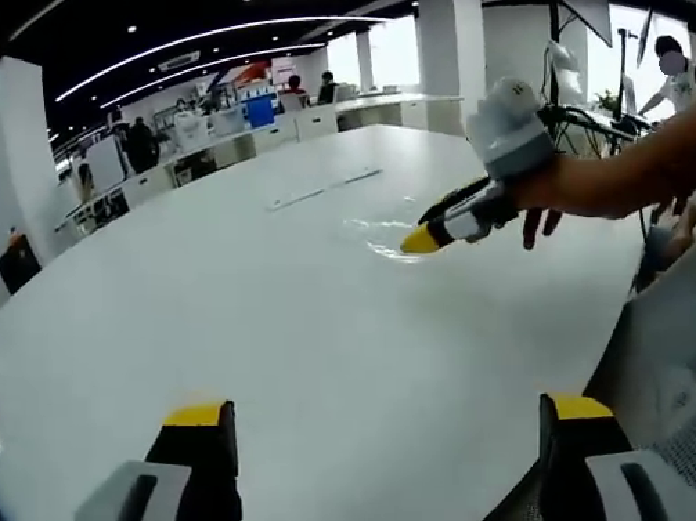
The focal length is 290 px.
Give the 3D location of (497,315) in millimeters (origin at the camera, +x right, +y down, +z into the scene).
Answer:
(153, 57, 271)

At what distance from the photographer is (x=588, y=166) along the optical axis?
16.9cm

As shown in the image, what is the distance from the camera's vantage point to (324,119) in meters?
2.682

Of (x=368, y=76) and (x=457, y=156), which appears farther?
(x=368, y=76)

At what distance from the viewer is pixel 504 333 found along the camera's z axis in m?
0.249

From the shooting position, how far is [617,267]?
0.285 m

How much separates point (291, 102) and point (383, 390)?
4.531 meters

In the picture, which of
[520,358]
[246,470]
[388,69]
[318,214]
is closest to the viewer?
[246,470]

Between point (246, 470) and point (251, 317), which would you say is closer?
point (246, 470)

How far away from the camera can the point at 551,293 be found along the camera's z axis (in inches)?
10.95

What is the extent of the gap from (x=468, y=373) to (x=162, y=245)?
641 mm

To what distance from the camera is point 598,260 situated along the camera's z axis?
12.06 inches

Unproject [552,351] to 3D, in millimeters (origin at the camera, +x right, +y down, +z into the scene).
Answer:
(190, 86, 217)

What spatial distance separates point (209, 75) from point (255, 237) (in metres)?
7.350

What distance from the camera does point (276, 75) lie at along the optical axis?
19.772ft

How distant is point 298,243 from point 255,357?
0.217 meters

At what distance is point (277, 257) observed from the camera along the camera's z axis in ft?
1.424

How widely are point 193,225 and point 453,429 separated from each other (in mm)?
657

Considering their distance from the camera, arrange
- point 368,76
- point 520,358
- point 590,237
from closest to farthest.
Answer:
point 520,358 → point 590,237 → point 368,76

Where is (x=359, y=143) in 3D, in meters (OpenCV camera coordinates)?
(0.032, -0.441, 1.043)

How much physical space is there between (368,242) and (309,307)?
14.6 cm

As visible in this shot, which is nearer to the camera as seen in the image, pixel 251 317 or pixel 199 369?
pixel 199 369

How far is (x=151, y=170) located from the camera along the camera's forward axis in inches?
74.03
